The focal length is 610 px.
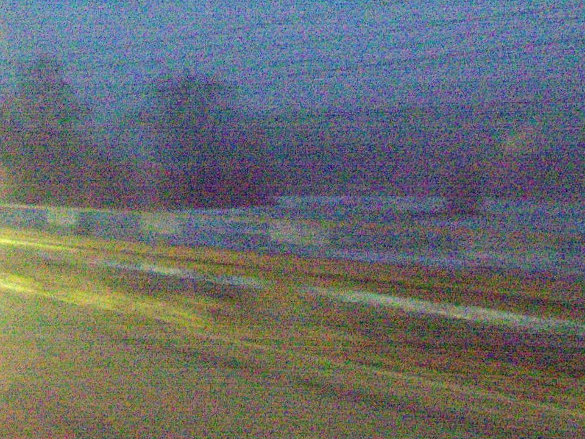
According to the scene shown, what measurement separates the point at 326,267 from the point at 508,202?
661 inches

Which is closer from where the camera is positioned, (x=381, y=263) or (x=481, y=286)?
(x=481, y=286)

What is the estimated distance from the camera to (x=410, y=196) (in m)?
7.29

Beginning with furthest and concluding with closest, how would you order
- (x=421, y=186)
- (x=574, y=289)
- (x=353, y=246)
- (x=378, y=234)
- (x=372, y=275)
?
(x=378, y=234) → (x=353, y=246) → (x=372, y=275) → (x=574, y=289) → (x=421, y=186)

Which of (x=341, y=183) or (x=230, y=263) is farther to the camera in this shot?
(x=230, y=263)

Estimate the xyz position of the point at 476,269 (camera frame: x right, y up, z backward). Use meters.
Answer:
(5.91, -1.54, -21.75)

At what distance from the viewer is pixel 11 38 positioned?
7.84 feet

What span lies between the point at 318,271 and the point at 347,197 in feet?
51.8

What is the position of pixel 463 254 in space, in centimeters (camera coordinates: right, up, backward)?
(703, -135, -2760)

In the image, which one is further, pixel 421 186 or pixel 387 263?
pixel 387 263

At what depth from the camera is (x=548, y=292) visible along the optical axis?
1969 cm

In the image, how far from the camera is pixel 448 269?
22.2m

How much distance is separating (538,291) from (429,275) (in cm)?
327

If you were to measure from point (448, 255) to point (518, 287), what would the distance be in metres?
7.14

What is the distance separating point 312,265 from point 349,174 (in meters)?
16.4

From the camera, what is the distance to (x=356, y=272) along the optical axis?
22870 millimetres

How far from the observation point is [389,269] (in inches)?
891

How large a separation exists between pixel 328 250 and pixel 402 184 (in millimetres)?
20492

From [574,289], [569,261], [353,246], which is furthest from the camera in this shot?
[353,246]

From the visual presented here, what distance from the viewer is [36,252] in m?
10.2

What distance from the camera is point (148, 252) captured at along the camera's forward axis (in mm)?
27855

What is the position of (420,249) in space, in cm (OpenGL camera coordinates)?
(559, -125, -2894)

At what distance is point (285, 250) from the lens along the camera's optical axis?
27411mm
